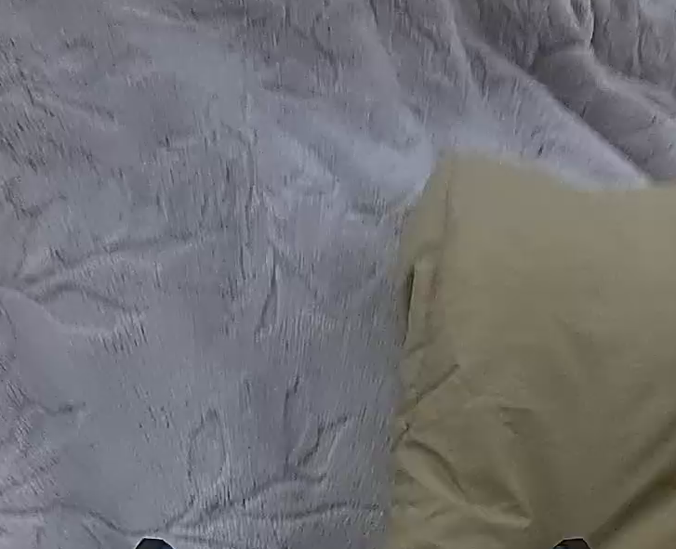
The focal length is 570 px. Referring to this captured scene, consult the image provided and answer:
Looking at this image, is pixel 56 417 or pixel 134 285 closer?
pixel 56 417

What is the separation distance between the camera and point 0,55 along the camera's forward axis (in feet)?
0.529

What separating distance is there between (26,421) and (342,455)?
0.086 meters

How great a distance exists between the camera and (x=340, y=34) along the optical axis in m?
0.243

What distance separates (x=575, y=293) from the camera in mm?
148

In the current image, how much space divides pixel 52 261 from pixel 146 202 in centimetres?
3.5

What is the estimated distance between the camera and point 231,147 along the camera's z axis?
0.197 metres

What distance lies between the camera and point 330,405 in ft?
0.520

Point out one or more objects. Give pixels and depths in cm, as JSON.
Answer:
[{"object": "quilted khaki jacket", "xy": [616, 428], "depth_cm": 12.6}, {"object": "plush embossed lilac blanket", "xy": [60, 207], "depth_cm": 15.8}]

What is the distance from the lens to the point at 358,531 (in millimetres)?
138

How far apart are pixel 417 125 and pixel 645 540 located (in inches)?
7.60

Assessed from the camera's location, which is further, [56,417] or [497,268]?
[497,268]

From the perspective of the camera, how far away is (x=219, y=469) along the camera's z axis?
0.456ft

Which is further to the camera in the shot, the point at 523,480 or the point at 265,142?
the point at 265,142

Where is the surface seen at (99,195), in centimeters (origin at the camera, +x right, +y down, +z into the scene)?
(-7.2, -2.7, 16.5)

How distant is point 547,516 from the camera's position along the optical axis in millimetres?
113

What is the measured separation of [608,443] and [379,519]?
63 millimetres

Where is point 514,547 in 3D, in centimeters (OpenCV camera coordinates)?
(3.7, 5.6, 10.6)
